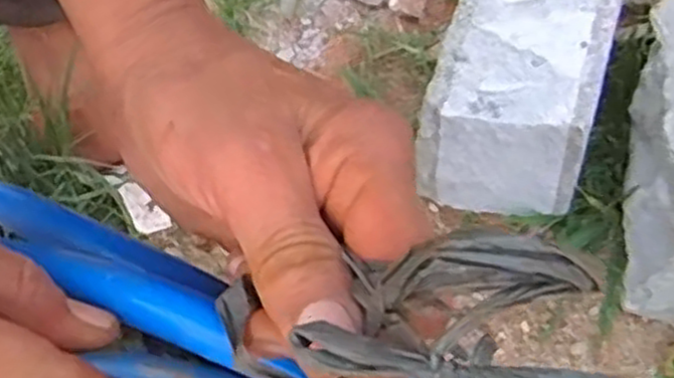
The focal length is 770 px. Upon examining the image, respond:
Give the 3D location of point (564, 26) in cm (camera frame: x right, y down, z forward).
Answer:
(19.4, -13.9, 65.6)

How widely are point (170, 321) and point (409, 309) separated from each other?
85 millimetres

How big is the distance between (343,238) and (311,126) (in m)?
0.033

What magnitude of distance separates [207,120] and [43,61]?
0.481 m

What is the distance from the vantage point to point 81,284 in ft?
0.778

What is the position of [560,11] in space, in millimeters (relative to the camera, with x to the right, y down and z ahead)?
(193, -154, 663)

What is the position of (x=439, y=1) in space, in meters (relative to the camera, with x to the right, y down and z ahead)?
(0.114, -0.211, 0.852)

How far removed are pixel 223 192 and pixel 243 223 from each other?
0.010 meters

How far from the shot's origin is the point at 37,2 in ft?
1.912

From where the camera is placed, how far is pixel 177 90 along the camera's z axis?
0.219m

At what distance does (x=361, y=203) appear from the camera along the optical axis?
20.9cm

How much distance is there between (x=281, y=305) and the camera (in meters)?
0.203

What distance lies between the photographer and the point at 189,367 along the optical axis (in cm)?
23.3

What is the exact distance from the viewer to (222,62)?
0.735 ft

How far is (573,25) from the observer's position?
65.6cm

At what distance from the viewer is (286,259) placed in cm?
20.4
